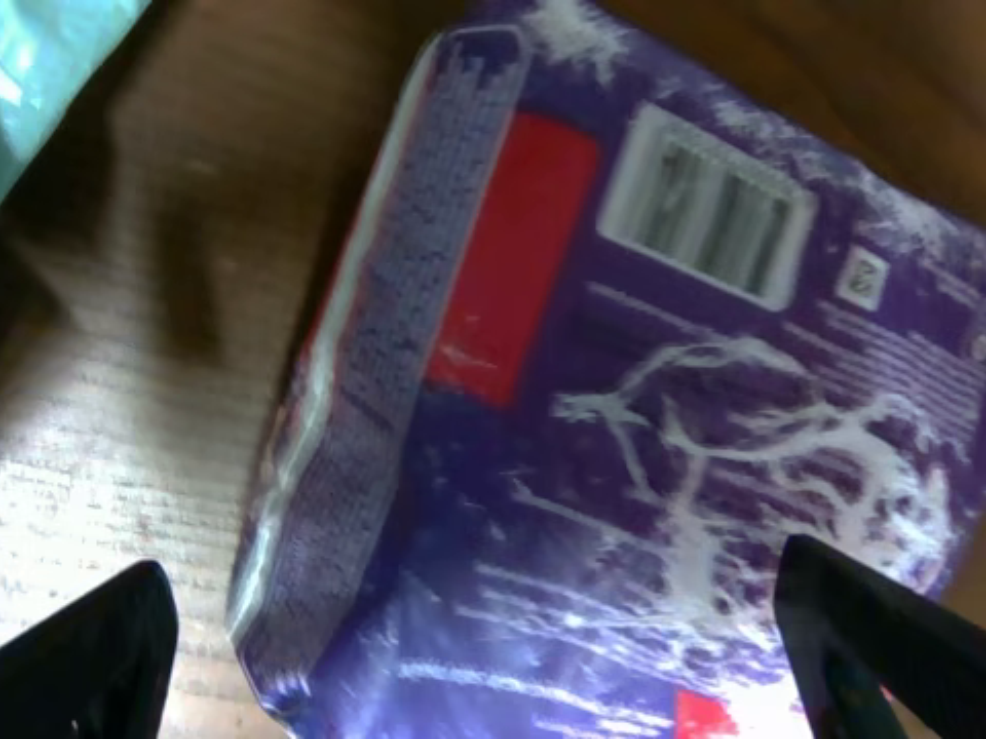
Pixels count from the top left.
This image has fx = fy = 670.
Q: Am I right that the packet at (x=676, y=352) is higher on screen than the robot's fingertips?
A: Yes
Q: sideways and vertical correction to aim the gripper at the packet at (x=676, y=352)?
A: Right by 1.2 inches / up by 1.3 inches
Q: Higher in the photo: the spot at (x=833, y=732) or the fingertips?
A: The fingertips
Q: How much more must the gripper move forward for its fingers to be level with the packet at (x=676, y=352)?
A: 0.6 inches
